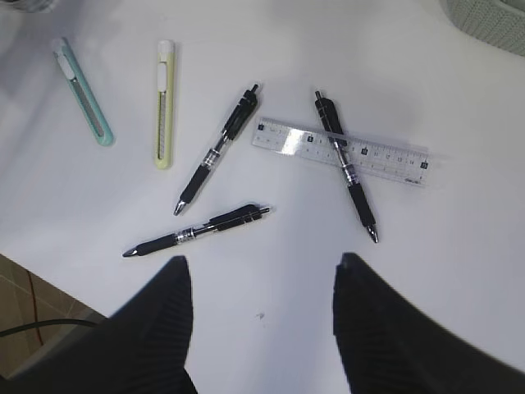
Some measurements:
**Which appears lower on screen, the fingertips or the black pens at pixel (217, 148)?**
The fingertips.

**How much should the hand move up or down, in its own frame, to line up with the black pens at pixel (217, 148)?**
0.057 m down.

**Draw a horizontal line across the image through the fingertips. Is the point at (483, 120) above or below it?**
Above.

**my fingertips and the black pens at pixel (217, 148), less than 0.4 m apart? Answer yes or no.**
Yes.

